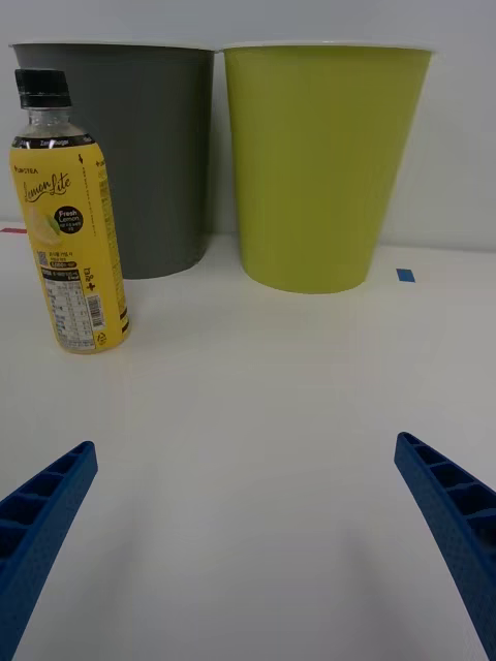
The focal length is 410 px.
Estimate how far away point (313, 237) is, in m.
0.417
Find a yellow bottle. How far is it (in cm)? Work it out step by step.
Location: (69, 244)
Edge pixels: (33, 69), (103, 350)
Apparent size = √((103 − 33)² + (350 − 69)²) = 290 px
True size ≈ 20.5 cm
Distance from the camera = focal length × true size ÷ apparent size = 410 × 20.5 ÷ 290 = 29.0 cm
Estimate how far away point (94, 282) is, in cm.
31.4
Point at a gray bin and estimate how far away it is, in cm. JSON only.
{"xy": [155, 154], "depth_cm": 40.2}
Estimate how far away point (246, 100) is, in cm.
37.2
